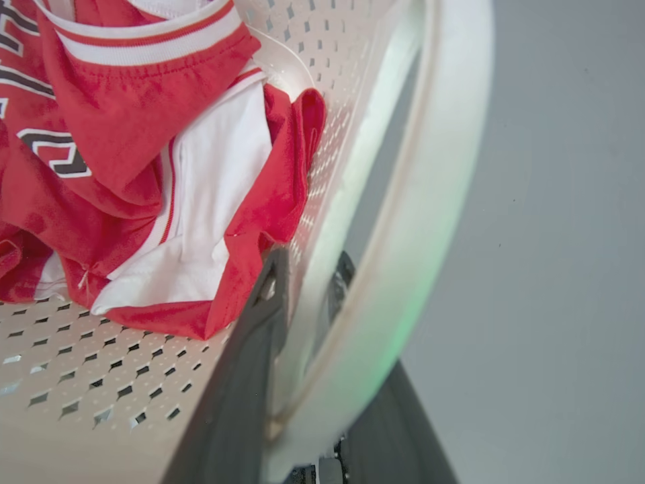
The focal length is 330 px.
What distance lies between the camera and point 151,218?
0.197 metres

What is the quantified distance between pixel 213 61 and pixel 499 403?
15.62 inches

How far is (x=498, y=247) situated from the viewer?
0.326 metres

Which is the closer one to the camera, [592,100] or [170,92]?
[170,92]

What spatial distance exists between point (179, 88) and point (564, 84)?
0.406 m

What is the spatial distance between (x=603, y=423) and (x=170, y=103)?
0.506 m

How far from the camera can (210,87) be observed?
0.607 feet

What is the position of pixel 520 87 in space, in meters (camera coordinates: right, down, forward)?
(0.215, -0.169, 0.366)

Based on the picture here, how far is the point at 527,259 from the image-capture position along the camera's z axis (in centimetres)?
33.9

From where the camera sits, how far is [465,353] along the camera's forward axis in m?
0.330

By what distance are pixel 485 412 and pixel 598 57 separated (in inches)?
16.13

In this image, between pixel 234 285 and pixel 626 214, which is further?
pixel 626 214

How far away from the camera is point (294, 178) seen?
0.637ft

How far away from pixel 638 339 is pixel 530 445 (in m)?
0.161

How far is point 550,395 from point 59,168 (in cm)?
46.9

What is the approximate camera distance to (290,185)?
0.631ft

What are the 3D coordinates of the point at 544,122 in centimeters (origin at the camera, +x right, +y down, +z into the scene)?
(23.6, -12.7, 35.9)

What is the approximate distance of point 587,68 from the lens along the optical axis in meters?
0.373

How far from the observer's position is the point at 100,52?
16.0 centimetres

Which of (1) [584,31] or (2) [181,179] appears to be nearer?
(2) [181,179]

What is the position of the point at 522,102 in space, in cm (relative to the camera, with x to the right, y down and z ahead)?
(21.4, -15.0, 36.2)
